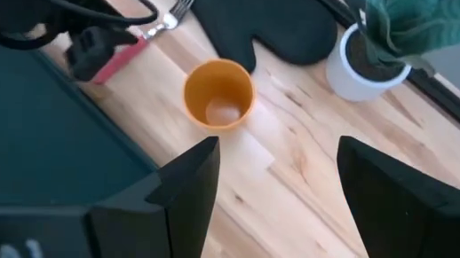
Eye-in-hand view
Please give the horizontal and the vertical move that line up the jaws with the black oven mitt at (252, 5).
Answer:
Left: 1.0 cm, up: 3.6 cm
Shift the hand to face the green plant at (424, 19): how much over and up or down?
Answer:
Right: 16.9 cm, up: 3.0 cm
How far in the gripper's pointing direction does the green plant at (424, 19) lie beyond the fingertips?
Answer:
Approximately 21.6 cm
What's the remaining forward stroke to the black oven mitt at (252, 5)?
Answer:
Approximately 37.6 cm
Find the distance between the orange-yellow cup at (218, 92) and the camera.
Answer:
Approximately 40.4 cm
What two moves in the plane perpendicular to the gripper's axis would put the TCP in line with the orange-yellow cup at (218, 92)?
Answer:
Left: 5.7 cm, down: 7.6 cm
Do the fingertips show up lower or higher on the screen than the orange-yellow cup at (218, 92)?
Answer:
Lower
